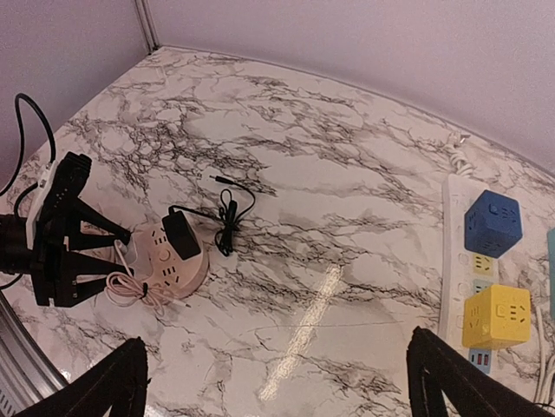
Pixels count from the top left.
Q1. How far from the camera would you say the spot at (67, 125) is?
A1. 573 mm

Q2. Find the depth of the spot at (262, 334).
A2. 323 mm

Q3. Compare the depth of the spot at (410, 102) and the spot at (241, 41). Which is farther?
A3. the spot at (241, 41)

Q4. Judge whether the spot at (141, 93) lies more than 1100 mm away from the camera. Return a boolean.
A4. false

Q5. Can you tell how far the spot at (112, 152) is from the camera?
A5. 504 mm

